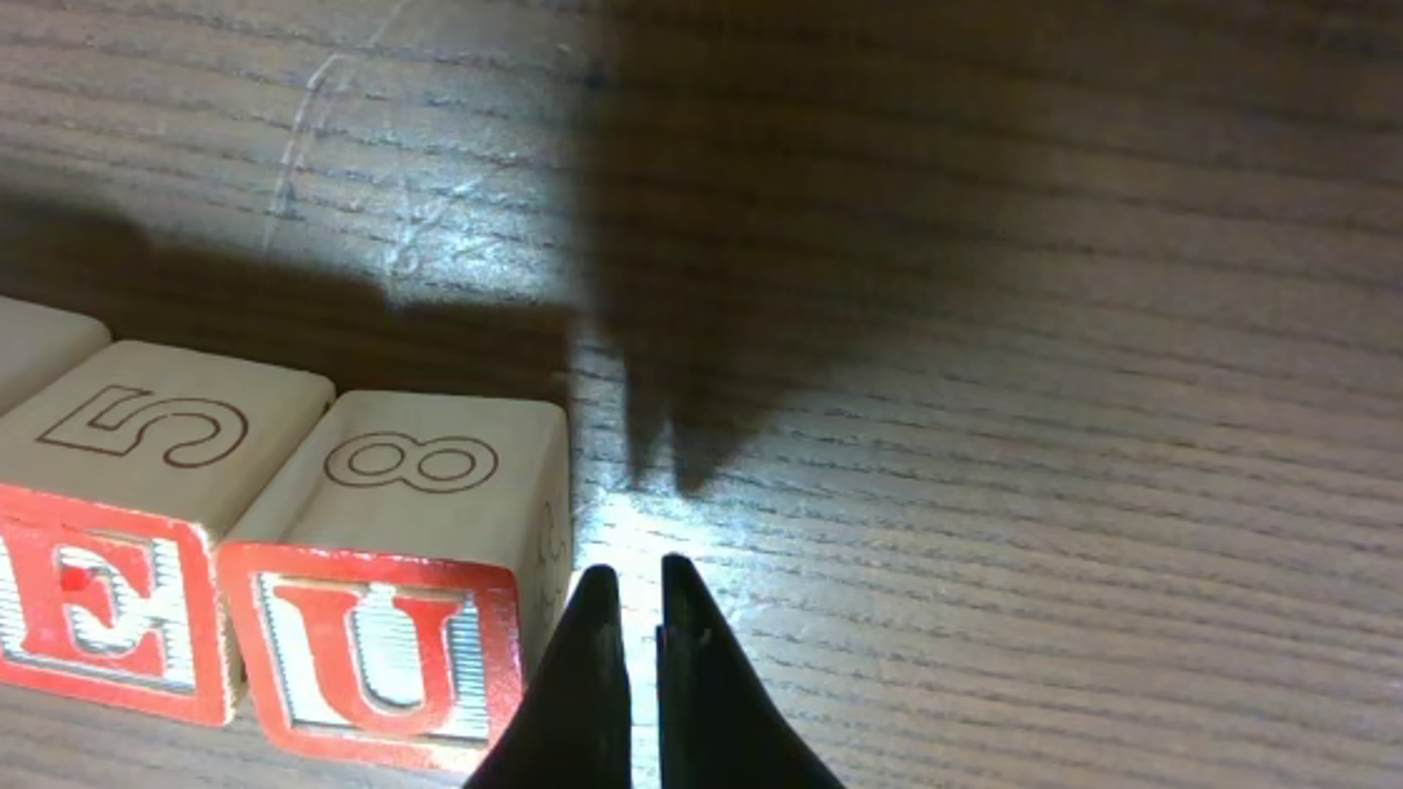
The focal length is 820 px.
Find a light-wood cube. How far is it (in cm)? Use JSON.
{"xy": [91, 497], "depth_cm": 7.8}
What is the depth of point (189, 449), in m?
0.09
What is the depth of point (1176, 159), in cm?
8.2
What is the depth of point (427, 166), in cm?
9.1
